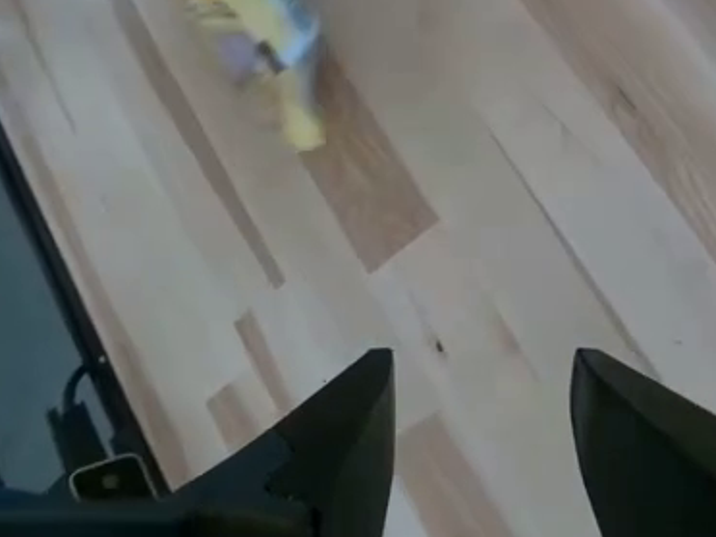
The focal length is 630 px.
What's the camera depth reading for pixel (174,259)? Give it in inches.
approximately 14.8 inches
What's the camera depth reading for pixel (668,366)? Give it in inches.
approximately 9.5 inches
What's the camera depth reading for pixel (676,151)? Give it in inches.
approximately 9.4 inches
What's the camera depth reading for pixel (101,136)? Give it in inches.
approximately 16.1 inches
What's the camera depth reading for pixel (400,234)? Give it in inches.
approximately 11.9 inches
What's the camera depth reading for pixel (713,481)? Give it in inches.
approximately 2.3 inches
